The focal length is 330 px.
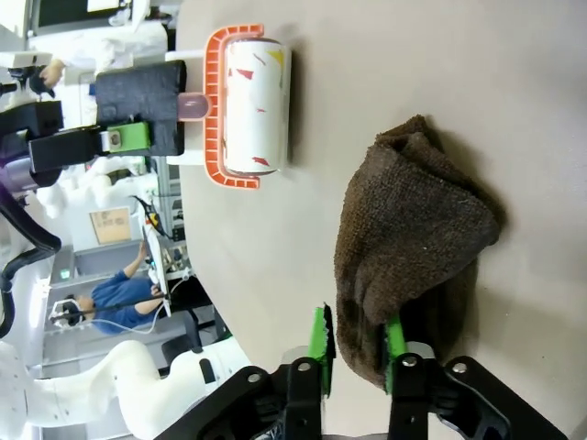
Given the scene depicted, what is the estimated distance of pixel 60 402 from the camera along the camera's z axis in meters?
0.539

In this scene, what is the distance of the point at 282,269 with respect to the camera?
1.130ft

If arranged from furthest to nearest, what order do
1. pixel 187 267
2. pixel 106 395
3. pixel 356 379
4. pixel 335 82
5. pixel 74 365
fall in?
pixel 74 365, pixel 187 267, pixel 106 395, pixel 356 379, pixel 335 82

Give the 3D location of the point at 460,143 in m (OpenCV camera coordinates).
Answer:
(0.084, -0.042, 0.145)

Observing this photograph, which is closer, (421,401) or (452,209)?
(421,401)

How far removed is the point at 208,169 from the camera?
0.277m

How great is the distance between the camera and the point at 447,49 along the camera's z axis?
13.7 cm

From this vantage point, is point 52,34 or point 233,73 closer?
point 233,73

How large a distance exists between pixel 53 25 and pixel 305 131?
594.2 centimetres

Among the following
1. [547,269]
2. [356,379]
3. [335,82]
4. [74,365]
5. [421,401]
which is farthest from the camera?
[74,365]

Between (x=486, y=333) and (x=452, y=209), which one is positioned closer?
(x=452, y=209)

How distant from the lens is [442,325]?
0.163 m

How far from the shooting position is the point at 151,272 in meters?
2.284

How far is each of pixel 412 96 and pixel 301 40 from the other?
0.410ft

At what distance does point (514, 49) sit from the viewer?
0.106 meters

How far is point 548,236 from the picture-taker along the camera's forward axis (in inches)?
4.44

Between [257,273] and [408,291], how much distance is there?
0.308 meters

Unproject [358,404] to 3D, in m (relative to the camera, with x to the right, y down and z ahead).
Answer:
(0.061, 0.154, 0.264)

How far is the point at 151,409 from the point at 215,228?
15.37 inches

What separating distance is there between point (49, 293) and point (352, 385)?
5.280 meters

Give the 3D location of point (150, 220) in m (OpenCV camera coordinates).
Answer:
(-0.893, -0.062, 2.049)

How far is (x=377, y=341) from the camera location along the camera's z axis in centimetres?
13.3

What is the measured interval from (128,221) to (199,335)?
1.186 metres
